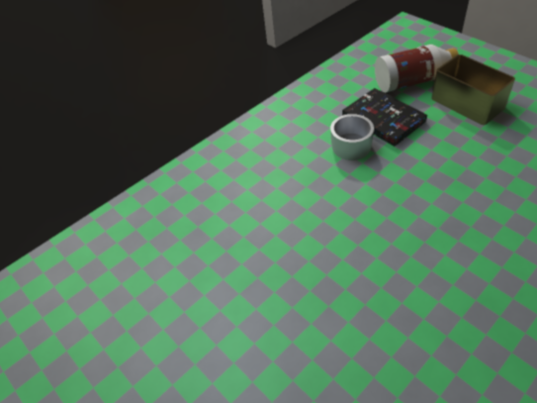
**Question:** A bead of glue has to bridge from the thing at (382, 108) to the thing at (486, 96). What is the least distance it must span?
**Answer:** 0.053 m

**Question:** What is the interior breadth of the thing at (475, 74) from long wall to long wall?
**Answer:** 0.060 m

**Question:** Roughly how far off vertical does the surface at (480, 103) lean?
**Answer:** 0°

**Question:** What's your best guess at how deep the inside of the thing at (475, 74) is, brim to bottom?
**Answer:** 0.052 m

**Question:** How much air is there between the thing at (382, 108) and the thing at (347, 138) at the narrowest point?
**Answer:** 0.013 m

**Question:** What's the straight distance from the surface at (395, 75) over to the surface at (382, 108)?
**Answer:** 0.061 m

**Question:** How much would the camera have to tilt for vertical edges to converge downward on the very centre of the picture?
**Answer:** 42°

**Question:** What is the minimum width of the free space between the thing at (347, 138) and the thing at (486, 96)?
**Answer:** 0.148 m

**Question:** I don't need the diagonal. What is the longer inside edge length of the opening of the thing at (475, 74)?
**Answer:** 0.098 m

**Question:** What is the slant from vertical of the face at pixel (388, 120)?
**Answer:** 90°

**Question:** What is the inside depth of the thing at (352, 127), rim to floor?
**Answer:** 0.033 m

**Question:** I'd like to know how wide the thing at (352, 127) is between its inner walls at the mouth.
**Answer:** 0.054 m

